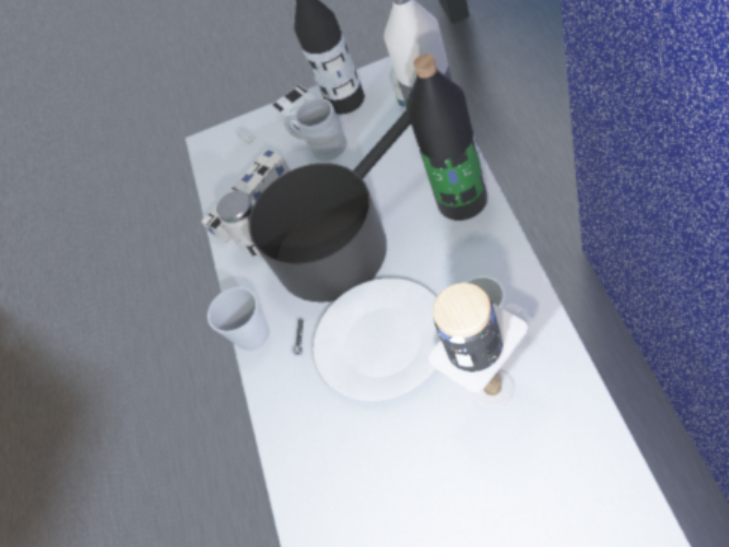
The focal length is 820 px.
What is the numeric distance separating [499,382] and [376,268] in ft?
0.99

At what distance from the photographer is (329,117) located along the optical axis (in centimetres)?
144.4

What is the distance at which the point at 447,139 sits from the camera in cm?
119.4

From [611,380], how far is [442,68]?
3.713 feet

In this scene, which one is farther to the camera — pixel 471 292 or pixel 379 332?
pixel 379 332

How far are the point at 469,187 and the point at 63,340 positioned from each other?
5.994ft

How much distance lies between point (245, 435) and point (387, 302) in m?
1.17

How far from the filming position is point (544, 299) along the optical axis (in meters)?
1.23

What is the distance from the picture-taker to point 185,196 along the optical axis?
2908mm

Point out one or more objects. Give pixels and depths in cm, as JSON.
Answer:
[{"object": "plate", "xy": [378, 340], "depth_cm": 126.7}, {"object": "bottle", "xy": [323, 45], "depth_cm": 143.1}, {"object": "mug", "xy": [322, 135], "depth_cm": 146.0}]

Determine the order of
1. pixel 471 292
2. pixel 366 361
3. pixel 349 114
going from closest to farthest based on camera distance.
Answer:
pixel 471 292 < pixel 366 361 < pixel 349 114

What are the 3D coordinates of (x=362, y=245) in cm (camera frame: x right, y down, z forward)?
(-0.1, -4.3, 127.1)

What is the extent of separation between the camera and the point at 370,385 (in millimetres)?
1221

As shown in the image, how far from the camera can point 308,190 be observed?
4.590 feet

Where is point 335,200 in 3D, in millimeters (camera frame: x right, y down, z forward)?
(-48, -125, 1423)

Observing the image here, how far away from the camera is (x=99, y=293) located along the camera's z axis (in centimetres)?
276.4

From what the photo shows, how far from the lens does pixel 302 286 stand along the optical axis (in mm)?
1303

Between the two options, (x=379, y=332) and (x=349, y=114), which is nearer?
(x=379, y=332)
